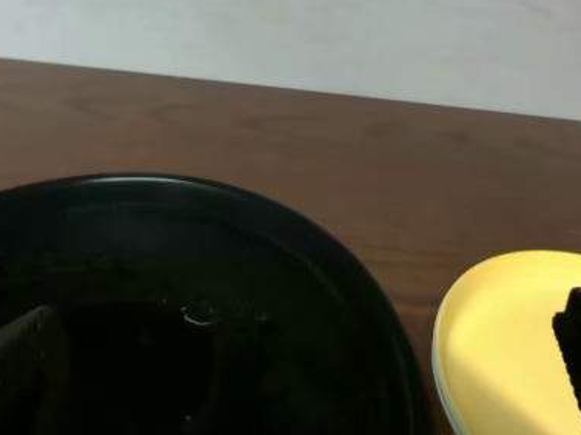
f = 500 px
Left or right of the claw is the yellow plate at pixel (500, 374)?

right

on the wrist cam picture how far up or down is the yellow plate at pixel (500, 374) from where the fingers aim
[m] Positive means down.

+0.154

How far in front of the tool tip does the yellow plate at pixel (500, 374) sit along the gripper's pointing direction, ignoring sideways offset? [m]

0.130

